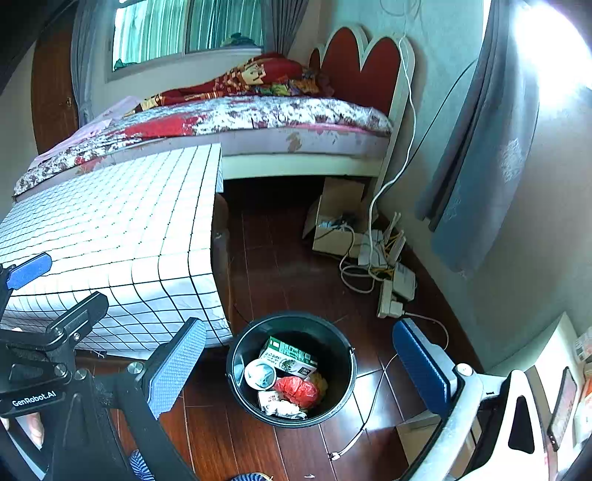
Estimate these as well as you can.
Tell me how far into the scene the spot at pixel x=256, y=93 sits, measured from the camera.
119.1cm
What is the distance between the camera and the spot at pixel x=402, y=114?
76.1cm
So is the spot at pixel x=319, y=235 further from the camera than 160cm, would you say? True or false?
false
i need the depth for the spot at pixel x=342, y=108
74.3cm
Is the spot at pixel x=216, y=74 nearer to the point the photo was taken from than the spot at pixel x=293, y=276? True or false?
false
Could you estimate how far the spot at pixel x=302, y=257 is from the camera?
91.0cm
